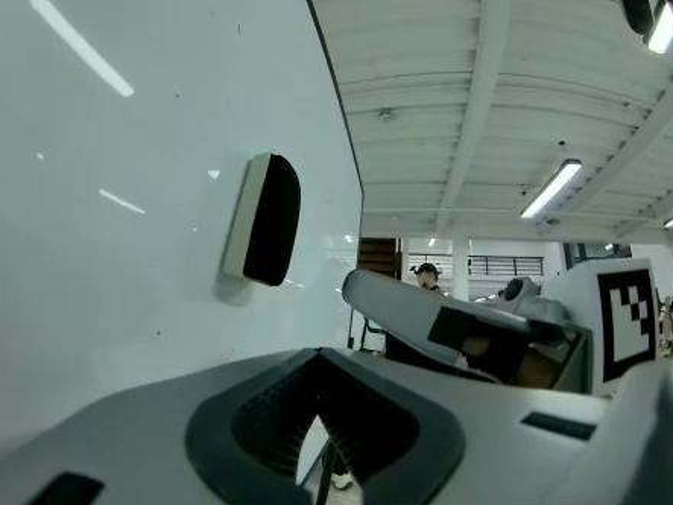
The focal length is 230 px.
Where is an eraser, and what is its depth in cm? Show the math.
Pixel: (263, 219)
Edge pixels: (250, 280), (281, 157)
Span in the image = sqrt((281 - 250)^2 + (280 - 157)^2) = 127 px
Real span: about 10.6 cm
Depth = focal length * real span / span in the image = 230 * 10.6 / 127 = 19.2 cm
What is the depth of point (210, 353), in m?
0.157
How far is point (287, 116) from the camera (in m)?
0.261
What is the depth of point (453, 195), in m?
2.658
